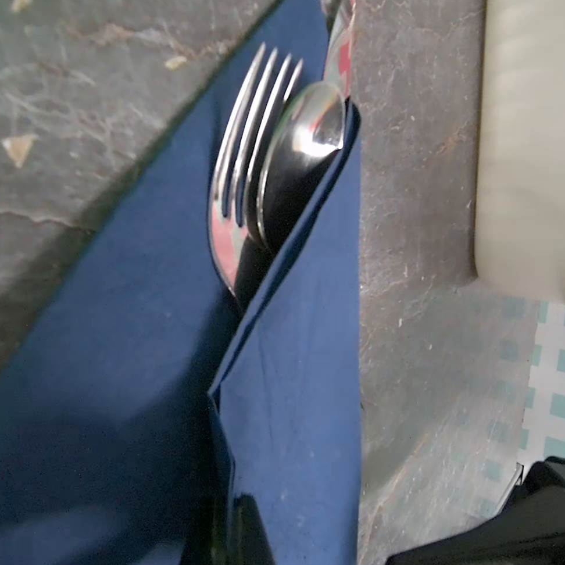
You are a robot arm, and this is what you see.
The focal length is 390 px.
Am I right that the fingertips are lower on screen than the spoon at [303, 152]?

Yes

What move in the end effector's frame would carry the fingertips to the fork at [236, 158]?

Right: 0.4 centimetres / up: 7.2 centimetres / forward: 4.4 centimetres

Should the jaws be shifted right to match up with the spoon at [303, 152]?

Yes

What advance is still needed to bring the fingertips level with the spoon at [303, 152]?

5.6 centimetres

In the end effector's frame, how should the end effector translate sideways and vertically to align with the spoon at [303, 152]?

Right: 2.4 centimetres / up: 7.2 centimetres

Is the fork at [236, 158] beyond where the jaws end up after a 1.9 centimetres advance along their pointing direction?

Yes

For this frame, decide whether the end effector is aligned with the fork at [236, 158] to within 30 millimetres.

No

